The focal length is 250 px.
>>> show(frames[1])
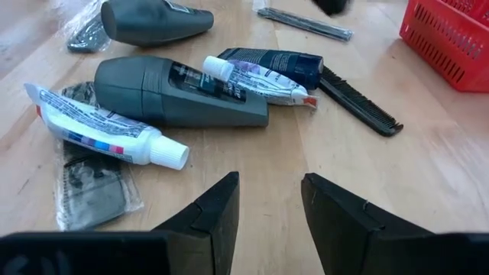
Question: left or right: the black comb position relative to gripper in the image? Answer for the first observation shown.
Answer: right

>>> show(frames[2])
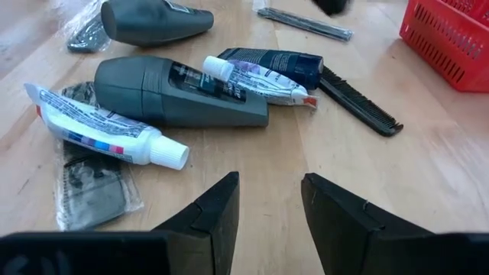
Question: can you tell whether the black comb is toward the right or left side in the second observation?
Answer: right

